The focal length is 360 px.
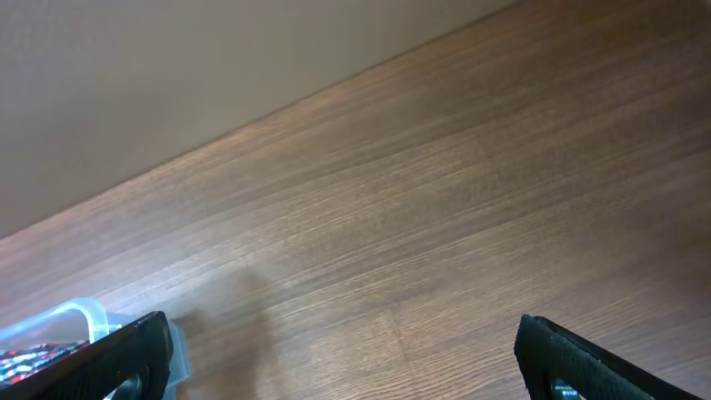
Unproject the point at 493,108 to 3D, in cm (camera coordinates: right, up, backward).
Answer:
(17.0, 10.8, -43.0)

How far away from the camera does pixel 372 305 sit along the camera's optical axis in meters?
0.385

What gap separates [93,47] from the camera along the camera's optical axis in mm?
310

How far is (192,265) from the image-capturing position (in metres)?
0.434

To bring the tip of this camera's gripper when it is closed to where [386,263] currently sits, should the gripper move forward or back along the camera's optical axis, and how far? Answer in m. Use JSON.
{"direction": "forward", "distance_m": 0.301}

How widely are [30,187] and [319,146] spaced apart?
35.2 centimetres

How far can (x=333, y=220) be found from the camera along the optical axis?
0.421 m

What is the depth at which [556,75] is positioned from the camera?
1.411 ft

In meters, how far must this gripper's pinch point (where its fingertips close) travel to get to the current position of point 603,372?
0.055

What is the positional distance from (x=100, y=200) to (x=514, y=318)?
532mm

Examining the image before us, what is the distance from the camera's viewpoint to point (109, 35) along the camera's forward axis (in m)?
0.305

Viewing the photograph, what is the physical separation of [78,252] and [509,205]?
538 millimetres

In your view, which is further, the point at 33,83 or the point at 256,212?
the point at 256,212

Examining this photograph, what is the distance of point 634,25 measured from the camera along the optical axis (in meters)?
0.434

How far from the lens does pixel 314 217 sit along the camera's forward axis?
42.6 centimetres

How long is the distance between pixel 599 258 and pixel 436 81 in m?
0.270

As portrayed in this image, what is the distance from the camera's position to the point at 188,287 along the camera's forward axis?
42.6 centimetres

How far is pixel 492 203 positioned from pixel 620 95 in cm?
19.8

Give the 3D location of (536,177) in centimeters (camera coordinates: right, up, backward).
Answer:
(20.3, 2.4, -39.7)

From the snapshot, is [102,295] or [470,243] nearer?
[470,243]

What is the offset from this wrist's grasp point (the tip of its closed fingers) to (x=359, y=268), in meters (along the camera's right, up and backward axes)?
(0.008, -0.042, -0.305)

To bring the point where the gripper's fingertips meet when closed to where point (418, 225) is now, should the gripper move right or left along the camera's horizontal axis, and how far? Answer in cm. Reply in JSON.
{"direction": "right", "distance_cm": 7.4}

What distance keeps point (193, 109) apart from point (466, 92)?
328mm

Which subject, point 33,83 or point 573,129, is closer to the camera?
point 33,83

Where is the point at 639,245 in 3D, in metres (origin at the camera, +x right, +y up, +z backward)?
(0.289, -0.047, -0.359)
